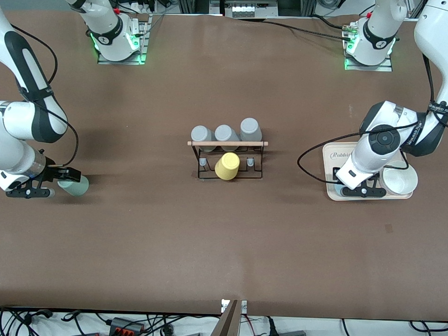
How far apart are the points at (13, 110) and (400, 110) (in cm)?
93.3
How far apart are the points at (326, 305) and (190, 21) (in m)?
1.250
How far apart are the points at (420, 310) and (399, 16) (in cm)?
97.0
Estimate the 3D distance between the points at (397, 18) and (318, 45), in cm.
32.5
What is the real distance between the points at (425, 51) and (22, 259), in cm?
131.2
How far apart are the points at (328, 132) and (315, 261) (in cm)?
48.1
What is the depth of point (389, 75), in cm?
125.1
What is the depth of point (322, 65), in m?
1.267
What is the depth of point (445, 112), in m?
0.692
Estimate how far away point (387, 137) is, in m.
0.684
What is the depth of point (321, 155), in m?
1.135
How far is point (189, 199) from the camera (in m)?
1.085
